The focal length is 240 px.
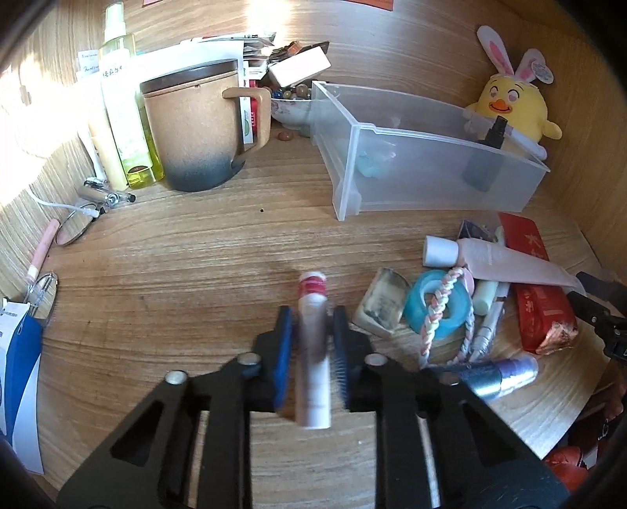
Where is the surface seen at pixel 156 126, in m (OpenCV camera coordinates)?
(-0.127, -0.103, 0.145)

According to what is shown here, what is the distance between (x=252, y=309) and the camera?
134mm

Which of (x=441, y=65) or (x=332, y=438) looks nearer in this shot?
(x=332, y=438)

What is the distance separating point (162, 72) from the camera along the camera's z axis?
152 mm

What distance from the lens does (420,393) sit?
0.063 meters

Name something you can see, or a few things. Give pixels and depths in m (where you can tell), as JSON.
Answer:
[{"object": "red band", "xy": [313, 285]}, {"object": "blue tape roll", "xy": [460, 307], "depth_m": 0.123}]

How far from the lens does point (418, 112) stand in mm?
260

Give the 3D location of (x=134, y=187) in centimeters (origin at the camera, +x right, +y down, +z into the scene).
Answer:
(-20.2, -7.4, 20.8)

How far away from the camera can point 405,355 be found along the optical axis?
11.8 cm

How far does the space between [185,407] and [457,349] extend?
14.2 cm

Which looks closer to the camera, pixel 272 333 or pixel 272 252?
pixel 272 333

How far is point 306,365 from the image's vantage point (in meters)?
0.103

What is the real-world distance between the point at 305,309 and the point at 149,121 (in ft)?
0.635

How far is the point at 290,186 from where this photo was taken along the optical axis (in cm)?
21.2

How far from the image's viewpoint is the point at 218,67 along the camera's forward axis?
130mm

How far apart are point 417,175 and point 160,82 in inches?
8.15

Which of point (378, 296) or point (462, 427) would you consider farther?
point (378, 296)

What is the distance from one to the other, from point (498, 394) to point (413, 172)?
15.7 centimetres
